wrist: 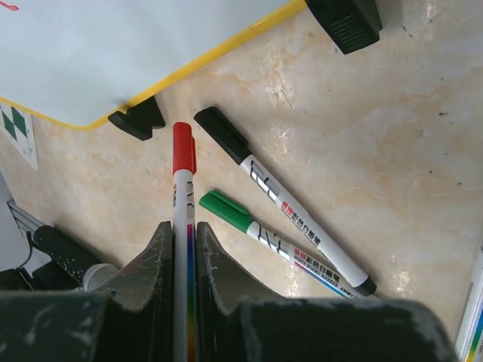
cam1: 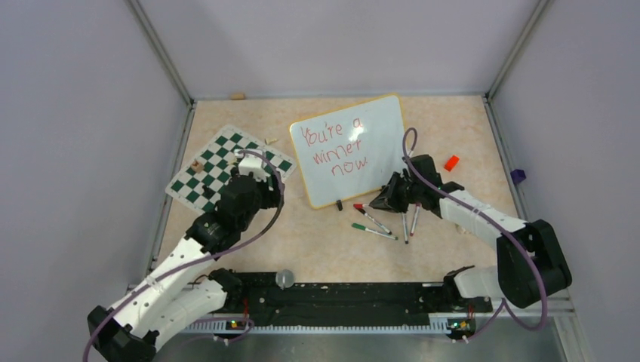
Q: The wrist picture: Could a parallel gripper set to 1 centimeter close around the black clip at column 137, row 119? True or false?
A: False
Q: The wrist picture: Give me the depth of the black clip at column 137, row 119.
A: 22.3 centimeters
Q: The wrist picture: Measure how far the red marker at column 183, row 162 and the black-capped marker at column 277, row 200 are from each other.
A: 5.8 centimeters
